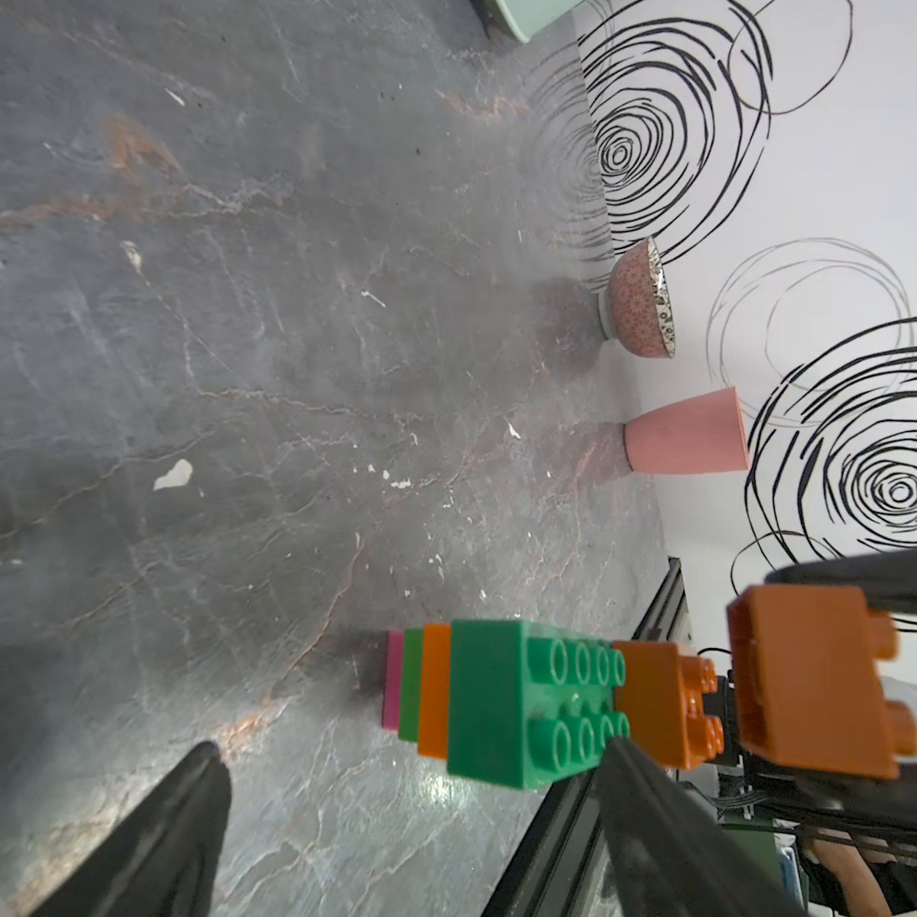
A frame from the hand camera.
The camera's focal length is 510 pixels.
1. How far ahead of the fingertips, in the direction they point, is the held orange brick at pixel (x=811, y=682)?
0.3 in
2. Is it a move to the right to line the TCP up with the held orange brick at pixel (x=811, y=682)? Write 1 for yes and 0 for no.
1
